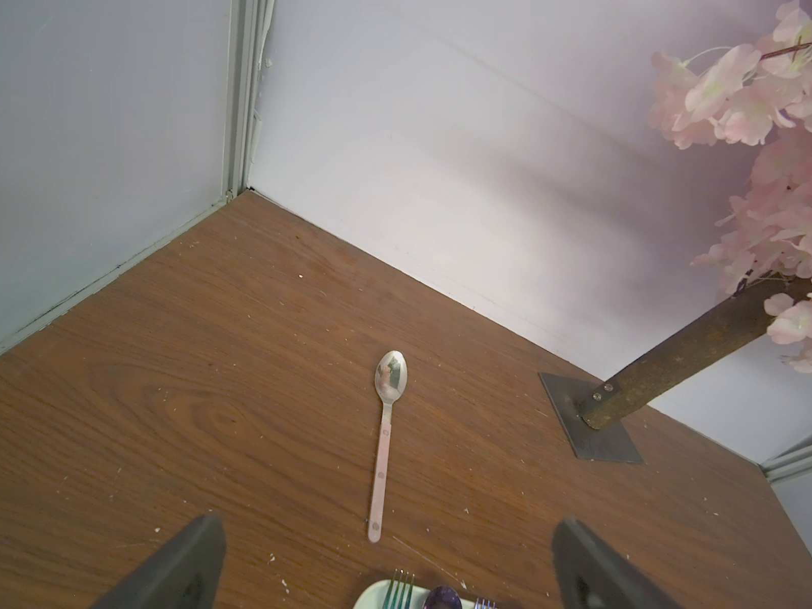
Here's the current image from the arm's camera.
How much must you move, and which ways, to put your fingers on the fork seen at (402, 584)?
Right 1.6 cm; down 23.6 cm; forward 11.3 cm.
Is the silver spoon rightward of where the gripper currently is? Reply YES or NO.
YES.
How much reach is still needed along the approach axis to get level with the silver spoon?
Approximately 30.4 cm.
